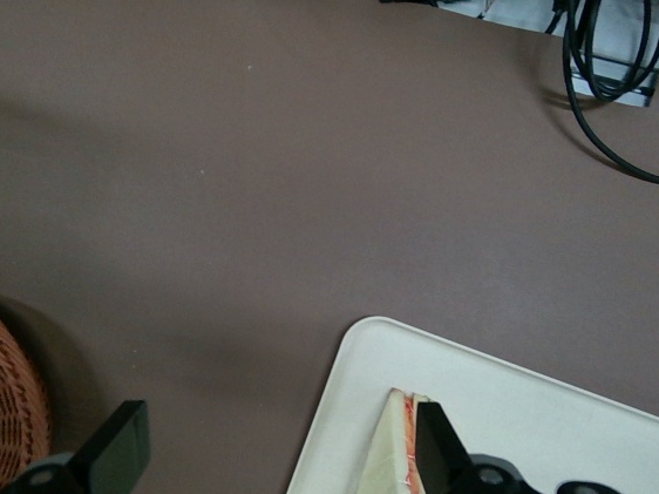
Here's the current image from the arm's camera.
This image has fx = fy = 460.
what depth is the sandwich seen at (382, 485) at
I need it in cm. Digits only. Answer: 37.4
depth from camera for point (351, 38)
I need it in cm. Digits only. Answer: 45.0
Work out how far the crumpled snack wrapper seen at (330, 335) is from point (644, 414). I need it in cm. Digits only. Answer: can't see any crumpled snack wrapper
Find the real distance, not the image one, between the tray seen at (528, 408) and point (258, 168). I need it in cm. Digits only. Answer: 33.2
